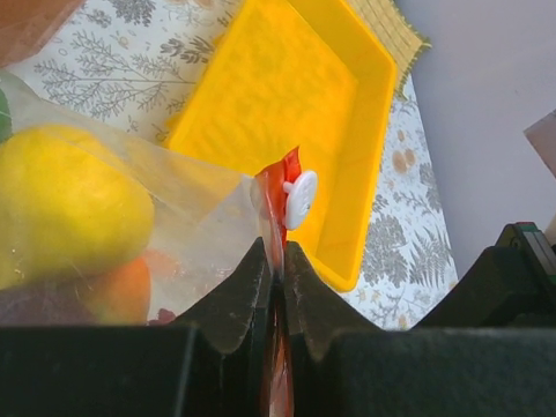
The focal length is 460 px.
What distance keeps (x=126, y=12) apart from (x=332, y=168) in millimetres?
303

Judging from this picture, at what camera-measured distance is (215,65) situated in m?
0.409

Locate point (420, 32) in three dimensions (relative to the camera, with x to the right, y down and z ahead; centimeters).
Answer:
(27.8, -34.3, 86.9)

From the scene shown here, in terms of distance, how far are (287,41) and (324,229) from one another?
0.826 ft

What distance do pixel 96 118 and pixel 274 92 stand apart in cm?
23.3

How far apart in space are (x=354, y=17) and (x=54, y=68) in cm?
40.2

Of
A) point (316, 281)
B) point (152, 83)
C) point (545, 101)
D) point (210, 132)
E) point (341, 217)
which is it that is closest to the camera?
point (316, 281)

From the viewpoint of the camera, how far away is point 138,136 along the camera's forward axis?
408 mm

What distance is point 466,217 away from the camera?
0.808 meters

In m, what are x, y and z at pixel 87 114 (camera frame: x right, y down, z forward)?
(-0.161, -0.079, 0.380)

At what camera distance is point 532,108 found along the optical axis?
72.8cm

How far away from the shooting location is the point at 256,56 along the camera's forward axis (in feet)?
1.770

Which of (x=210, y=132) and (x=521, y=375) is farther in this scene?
(x=210, y=132)

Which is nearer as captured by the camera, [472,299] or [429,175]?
[472,299]

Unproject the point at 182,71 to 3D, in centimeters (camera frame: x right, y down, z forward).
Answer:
(-9.8, -14.1, 46.0)

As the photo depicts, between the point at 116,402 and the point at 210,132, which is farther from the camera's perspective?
the point at 210,132

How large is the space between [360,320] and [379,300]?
54.9 centimetres

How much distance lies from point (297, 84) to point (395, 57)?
11.57 inches

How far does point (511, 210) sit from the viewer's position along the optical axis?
75.4 cm

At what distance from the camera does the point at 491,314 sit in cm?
14.9

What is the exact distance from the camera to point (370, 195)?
1.749ft

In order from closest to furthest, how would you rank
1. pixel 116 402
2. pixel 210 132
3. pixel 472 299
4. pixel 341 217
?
pixel 116 402 → pixel 472 299 → pixel 210 132 → pixel 341 217

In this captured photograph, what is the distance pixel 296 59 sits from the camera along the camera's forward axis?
59.3 centimetres
